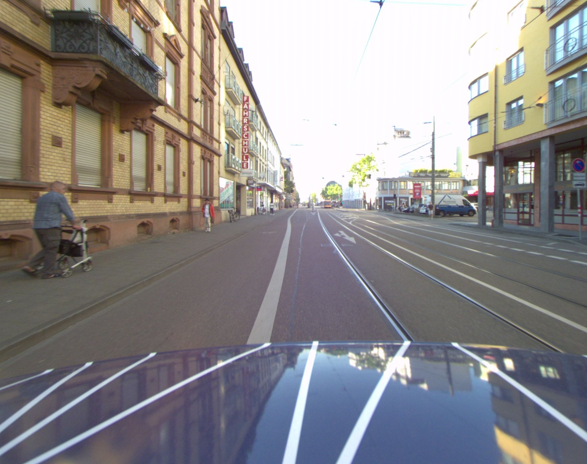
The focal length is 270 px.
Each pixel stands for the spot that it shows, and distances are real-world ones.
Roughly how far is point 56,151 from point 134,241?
368 centimetres

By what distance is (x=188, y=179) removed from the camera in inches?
533

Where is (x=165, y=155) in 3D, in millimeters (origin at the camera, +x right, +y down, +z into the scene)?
(-5421, -3305, 11832)

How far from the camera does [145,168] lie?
33.7ft

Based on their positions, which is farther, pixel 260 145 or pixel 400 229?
pixel 260 145

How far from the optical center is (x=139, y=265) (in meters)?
7.37

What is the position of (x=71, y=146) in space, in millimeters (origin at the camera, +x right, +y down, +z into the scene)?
(-5437, -2128, 6996)

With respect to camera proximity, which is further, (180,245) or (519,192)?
(519,192)

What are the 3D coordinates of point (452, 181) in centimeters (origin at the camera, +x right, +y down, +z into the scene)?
(3099, -974, 4946)

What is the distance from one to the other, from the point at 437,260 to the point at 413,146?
180 feet

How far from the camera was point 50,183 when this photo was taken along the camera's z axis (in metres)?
6.50

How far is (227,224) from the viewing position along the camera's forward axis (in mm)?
19566

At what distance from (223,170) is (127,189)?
10.7m

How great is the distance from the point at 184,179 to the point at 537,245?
53.7 feet

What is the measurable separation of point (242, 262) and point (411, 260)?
5035 mm

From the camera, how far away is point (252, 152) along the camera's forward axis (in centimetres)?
2774

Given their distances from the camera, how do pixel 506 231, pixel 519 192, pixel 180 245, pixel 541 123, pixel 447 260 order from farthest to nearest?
pixel 519 192 > pixel 506 231 > pixel 541 123 > pixel 180 245 > pixel 447 260

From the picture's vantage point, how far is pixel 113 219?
339 inches

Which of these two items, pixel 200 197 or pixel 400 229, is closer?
pixel 200 197

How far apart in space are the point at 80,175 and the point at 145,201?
105 inches

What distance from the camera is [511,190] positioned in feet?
60.0

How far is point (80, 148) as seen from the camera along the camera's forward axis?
7468 mm

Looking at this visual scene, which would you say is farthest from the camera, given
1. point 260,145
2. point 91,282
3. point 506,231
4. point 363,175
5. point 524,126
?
point 363,175
